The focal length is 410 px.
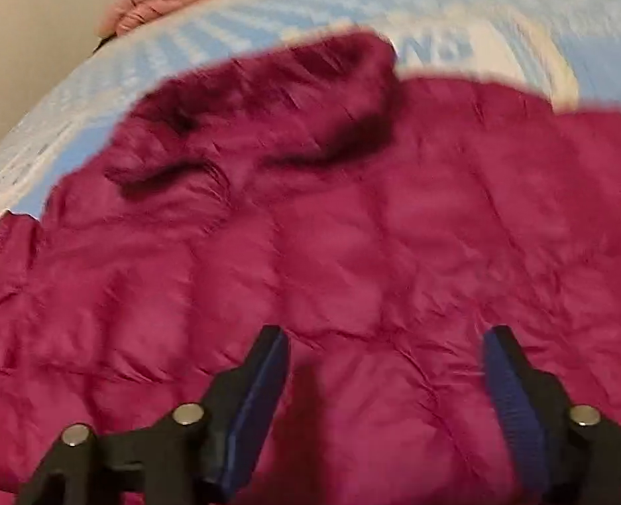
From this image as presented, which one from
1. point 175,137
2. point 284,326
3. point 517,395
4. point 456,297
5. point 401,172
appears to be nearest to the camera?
point 517,395

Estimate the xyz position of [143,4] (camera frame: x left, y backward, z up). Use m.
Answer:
(0.570, -1.048, 0.759)

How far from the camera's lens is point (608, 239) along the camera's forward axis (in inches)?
5.26

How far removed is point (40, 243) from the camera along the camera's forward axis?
11.51 inches

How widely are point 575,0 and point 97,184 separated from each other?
1.966 ft

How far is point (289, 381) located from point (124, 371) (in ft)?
0.29

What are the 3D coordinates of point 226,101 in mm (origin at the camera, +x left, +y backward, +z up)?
(79, -342, 132)

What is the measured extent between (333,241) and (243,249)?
5.0 centimetres

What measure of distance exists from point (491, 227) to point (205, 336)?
0.14 meters

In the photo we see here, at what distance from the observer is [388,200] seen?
198 millimetres

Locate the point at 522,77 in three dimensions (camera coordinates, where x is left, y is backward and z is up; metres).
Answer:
(-0.171, -0.281, 0.145)

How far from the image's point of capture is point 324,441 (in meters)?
0.13

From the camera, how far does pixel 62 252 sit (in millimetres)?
271

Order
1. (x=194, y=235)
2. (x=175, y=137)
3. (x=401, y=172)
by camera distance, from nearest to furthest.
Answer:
(x=401, y=172)
(x=194, y=235)
(x=175, y=137)

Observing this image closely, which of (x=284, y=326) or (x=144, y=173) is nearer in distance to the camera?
(x=284, y=326)

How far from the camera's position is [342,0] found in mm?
562

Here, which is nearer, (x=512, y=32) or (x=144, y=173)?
(x=144, y=173)

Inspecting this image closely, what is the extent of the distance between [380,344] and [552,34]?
37.7cm

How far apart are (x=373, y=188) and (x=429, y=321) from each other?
8.6 centimetres

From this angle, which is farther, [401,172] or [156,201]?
[156,201]

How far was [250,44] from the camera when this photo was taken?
20.48 inches

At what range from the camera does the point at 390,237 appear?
0.597ft

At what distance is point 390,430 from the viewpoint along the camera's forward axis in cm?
12.4
